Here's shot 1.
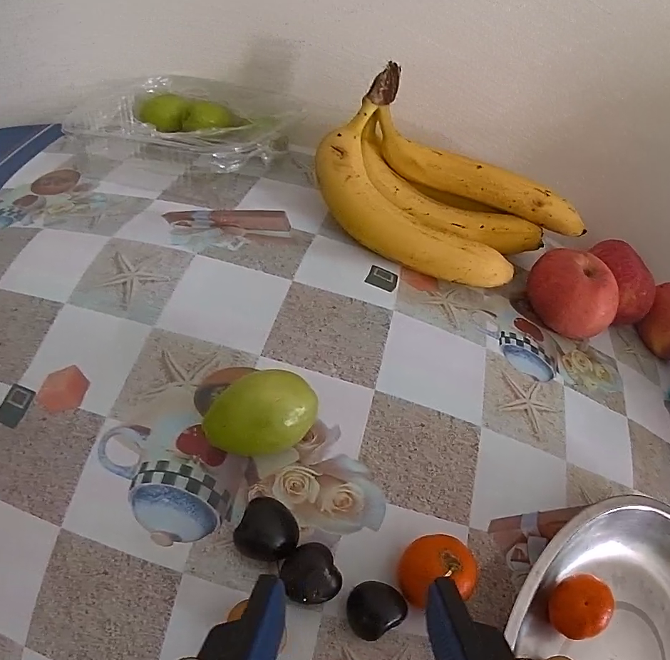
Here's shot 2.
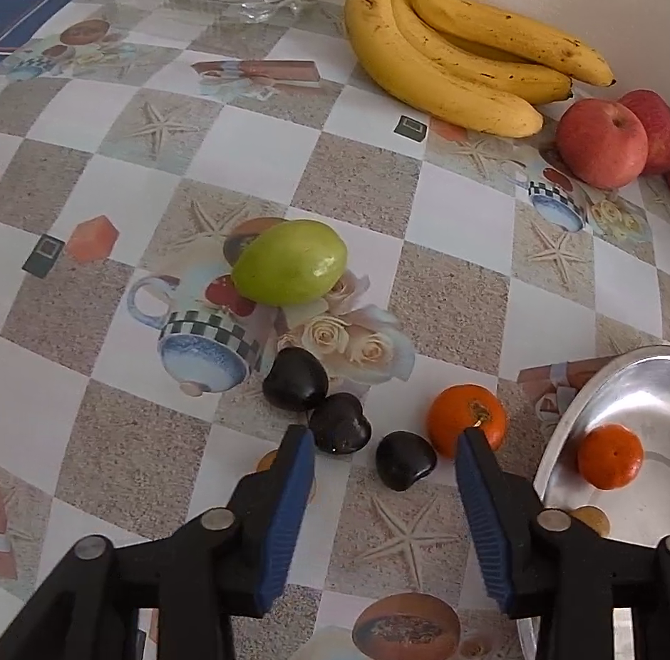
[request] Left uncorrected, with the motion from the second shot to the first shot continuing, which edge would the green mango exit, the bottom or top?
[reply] bottom
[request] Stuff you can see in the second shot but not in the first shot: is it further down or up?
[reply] down
